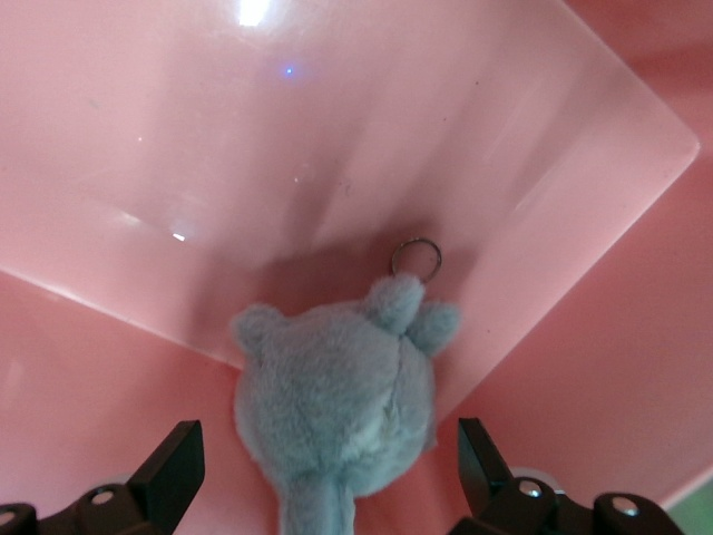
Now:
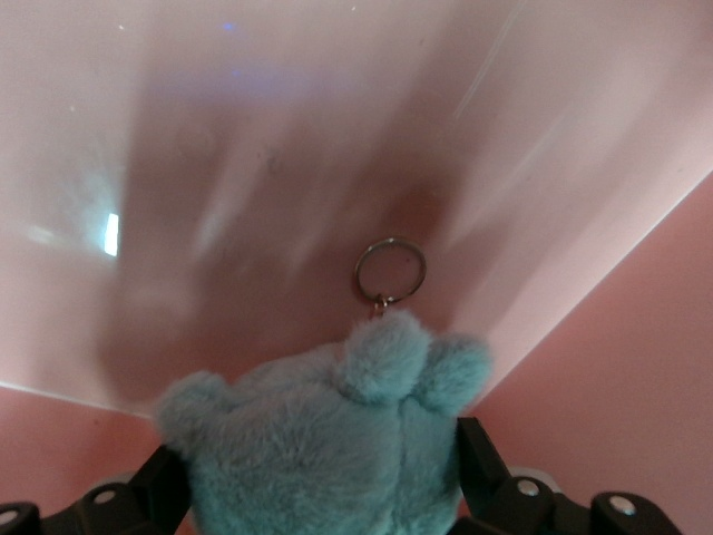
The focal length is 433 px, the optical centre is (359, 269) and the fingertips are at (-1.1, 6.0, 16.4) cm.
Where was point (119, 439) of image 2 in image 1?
[229, 382]
